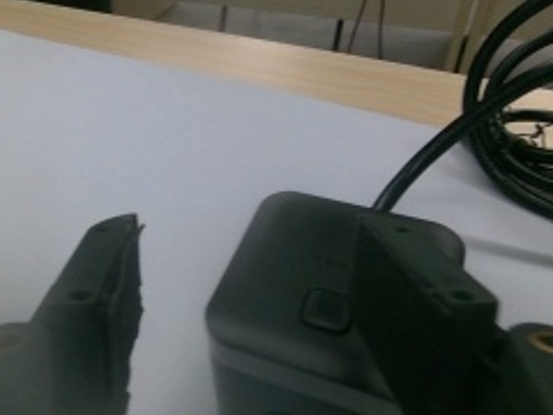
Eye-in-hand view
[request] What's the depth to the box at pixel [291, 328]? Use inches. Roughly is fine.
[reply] The box at pixel [291, 328] is at a depth of 5 inches.
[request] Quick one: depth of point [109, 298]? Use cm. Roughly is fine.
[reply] The camera is separated from point [109, 298] by 7 centimeters.
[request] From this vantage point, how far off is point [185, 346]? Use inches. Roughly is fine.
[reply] The camera is separated from point [185, 346] by 7 inches.
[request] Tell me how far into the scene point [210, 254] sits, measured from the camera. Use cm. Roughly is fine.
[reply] The range from the camera to point [210, 254] is 22 centimeters.
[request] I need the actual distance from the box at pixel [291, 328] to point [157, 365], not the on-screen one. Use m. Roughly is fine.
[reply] The distance of the box at pixel [291, 328] from point [157, 365] is about 0.08 meters.
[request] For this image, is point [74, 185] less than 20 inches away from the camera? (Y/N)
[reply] Y.
